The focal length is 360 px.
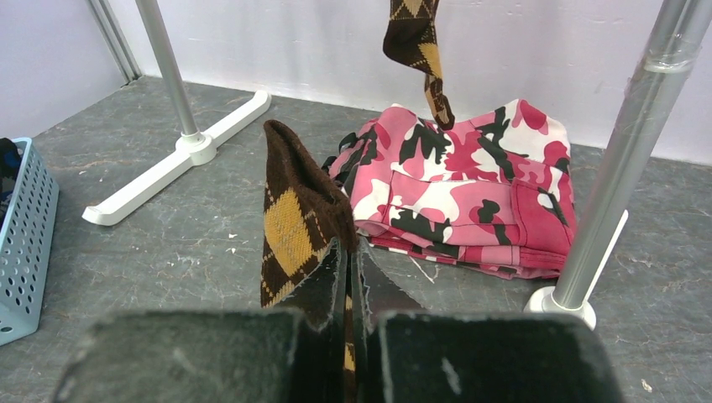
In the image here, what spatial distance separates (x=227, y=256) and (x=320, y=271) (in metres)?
0.368

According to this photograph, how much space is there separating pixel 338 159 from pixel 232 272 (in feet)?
0.704

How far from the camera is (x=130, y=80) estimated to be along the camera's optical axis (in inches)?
34.49

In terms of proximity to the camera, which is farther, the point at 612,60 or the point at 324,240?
the point at 612,60

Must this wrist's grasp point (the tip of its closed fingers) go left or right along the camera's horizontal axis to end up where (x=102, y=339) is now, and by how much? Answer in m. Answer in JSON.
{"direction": "left", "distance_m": 0.021}

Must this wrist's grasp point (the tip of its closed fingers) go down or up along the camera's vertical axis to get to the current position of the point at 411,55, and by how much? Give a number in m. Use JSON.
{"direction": "up", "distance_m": 0.154}

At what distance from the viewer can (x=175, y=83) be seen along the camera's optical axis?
0.504m

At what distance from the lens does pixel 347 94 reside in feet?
2.311

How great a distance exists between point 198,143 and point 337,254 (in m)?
0.519

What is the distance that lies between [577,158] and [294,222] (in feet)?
1.758

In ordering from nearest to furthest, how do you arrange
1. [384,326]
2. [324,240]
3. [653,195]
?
[384,326] → [324,240] → [653,195]

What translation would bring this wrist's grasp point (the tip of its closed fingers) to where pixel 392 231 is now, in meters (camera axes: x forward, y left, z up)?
(0.254, -0.044, -0.015)

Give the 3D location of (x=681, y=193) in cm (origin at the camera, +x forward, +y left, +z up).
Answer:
(48.3, -44.0, 1.2)

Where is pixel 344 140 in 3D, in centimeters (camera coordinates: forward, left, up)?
(55.7, 1.5, 9.5)

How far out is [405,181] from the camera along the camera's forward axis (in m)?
0.465

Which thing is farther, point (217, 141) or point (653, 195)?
point (217, 141)

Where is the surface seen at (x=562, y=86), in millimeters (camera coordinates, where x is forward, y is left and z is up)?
(557, -321, 180)

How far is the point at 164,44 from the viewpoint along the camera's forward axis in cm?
46.5

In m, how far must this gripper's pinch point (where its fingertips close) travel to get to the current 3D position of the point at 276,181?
0.046

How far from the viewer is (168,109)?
71.4 cm

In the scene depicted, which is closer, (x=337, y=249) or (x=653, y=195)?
(x=337, y=249)

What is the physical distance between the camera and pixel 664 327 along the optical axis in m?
0.349

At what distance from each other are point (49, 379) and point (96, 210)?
0.695 feet

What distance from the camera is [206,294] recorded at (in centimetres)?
40.0

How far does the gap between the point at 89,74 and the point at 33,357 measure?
684mm

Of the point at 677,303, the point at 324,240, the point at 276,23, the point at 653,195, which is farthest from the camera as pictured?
the point at 276,23

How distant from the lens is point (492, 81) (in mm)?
590
